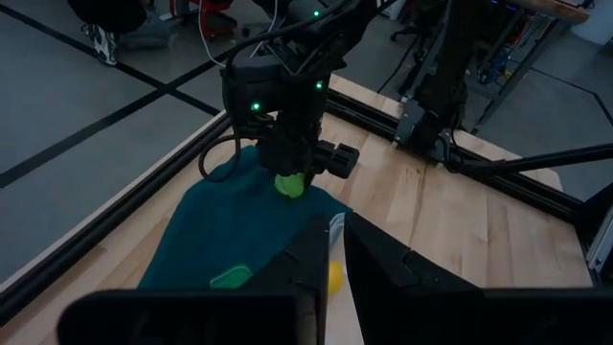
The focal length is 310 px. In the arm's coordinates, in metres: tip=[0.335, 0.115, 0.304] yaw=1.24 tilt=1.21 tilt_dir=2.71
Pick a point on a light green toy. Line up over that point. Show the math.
Light green toy: at (288, 185)
Where the gripper would land: below the image
Offset right in the image ≈ 0.021 m
Offset up in the image ≈ 0.295 m
Image right, in the arm's axes = (cos(yaw), sin(yaw)) = (cos(1.24), sin(1.24)) = (0.325, 0.946)
Image up, in the arm's axes = (-sin(yaw), cos(yaw)) = (-0.946, 0.325)
Move = offset right × image right + offset up × image up = 0.021 × (0.325, 0.946) + 0.295 × (-0.946, 0.325) = (-0.272, 0.116) m
Target = tip + move = (0.335, 0.115) + (-0.272, 0.116) = (0.063, 0.231) m
Distance to move = √((-0.272)² + 0.116²) = 0.296 m
Lined up already (within 0.02 m)? 0.296 ≥ 0.02, so no
